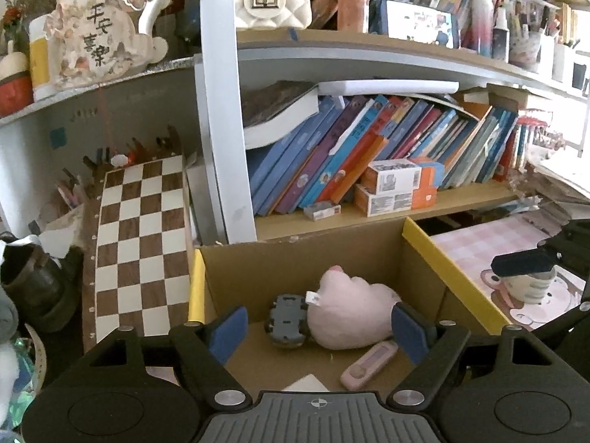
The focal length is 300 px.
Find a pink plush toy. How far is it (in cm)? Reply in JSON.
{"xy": [350, 314], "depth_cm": 29.1}
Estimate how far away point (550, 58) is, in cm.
43.1
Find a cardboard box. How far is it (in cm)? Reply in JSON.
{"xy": [386, 176], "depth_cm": 47.0}
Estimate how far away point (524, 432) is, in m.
0.040
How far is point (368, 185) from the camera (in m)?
0.493
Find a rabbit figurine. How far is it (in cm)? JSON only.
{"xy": [100, 23], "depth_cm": 20.3}
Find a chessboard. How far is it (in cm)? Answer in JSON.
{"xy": [136, 259], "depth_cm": 30.8}
